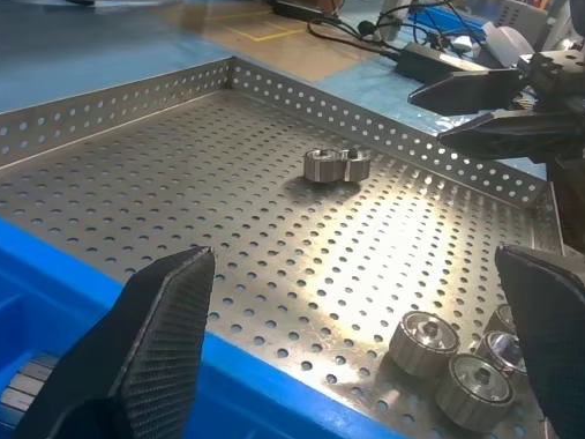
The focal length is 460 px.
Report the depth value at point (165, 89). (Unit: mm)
463 mm
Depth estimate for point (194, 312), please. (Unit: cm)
9.1 cm
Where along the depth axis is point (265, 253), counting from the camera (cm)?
31.4 cm
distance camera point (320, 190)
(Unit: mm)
406 mm
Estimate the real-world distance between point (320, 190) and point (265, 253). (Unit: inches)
4.4 in
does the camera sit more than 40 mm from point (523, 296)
yes
